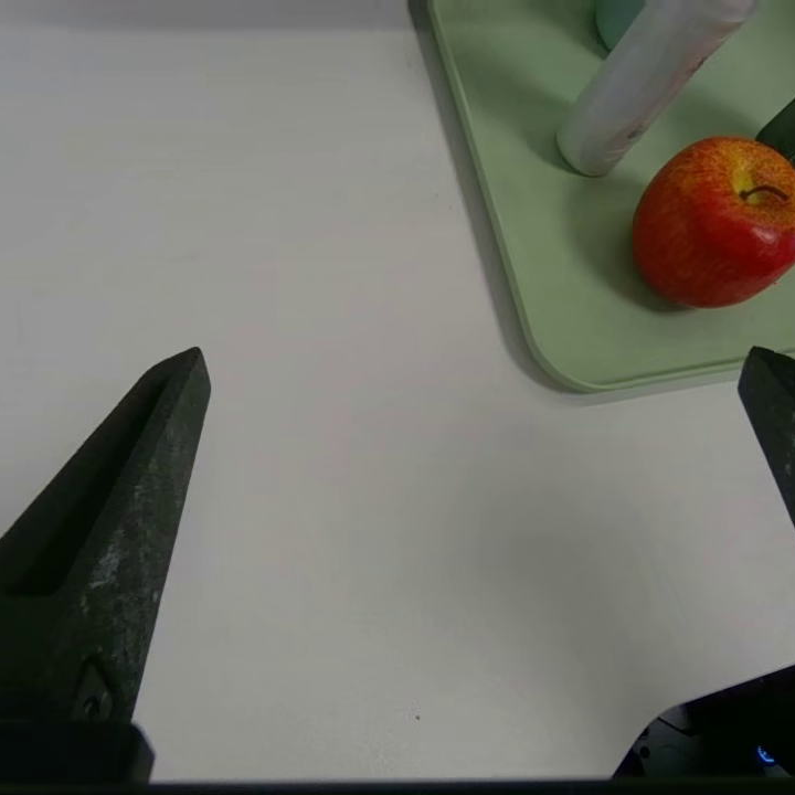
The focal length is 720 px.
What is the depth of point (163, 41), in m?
0.35
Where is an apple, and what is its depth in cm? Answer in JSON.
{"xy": [722, 222], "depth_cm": 31.9}
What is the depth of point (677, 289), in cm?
35.2
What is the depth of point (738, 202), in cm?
31.9
